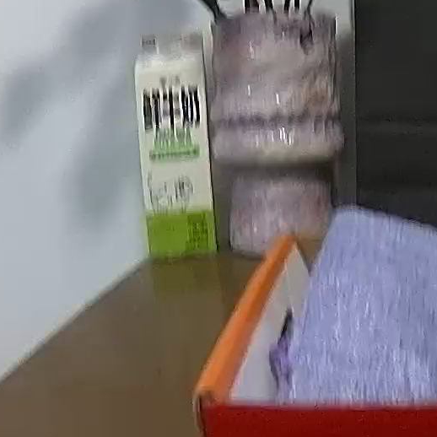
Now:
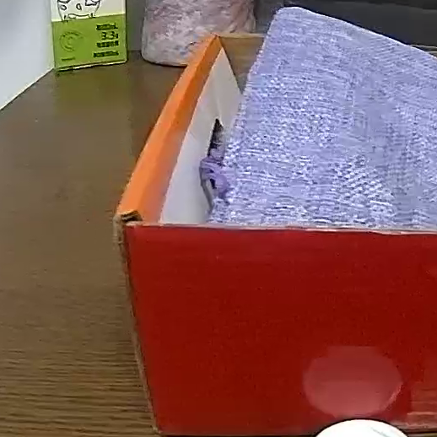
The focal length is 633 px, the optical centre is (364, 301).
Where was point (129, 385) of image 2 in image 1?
out of view
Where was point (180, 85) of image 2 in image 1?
[255, 280]
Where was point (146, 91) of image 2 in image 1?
[234, 278]
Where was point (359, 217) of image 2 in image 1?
[401, 392]
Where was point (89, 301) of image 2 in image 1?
out of view
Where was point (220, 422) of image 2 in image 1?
out of view
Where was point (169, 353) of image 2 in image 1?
out of view
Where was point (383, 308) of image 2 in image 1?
out of view
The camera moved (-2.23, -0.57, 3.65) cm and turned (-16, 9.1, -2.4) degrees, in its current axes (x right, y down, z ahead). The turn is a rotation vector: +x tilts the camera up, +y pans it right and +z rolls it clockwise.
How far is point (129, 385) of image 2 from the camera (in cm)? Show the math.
Same point in image 1: out of view, so can't triangulate
Depth by eye ≈ 19.9 cm
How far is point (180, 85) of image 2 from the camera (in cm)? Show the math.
Same point in image 1: (255, 280)
Lens distortion: too large to triangulate
Depth by eye ≈ 22.9 cm
